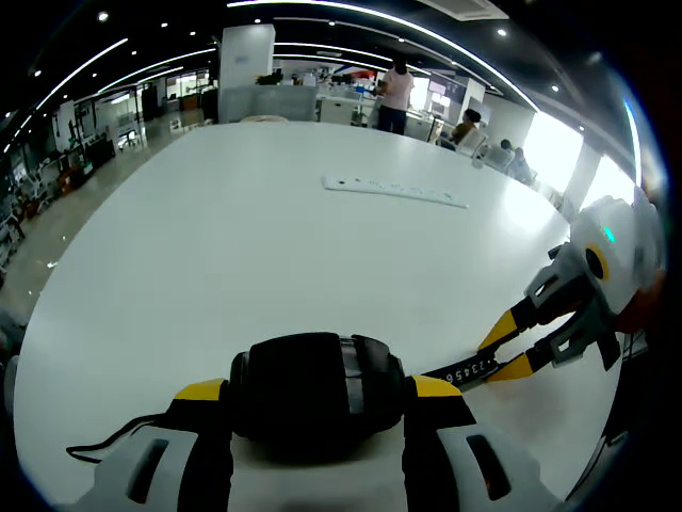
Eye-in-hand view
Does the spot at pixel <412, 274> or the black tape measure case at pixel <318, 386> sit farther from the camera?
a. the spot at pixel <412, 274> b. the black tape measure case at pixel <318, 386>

a. the spot at pixel <412, 274>

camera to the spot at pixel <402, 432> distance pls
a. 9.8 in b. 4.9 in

b. 4.9 in

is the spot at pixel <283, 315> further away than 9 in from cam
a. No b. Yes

a. No

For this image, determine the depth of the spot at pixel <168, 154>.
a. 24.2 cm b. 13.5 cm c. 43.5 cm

c. 43.5 cm

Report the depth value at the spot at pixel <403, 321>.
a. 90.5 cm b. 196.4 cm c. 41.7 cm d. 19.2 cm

d. 19.2 cm

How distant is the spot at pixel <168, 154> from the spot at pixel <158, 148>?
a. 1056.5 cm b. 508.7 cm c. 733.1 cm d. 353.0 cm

d. 353.0 cm

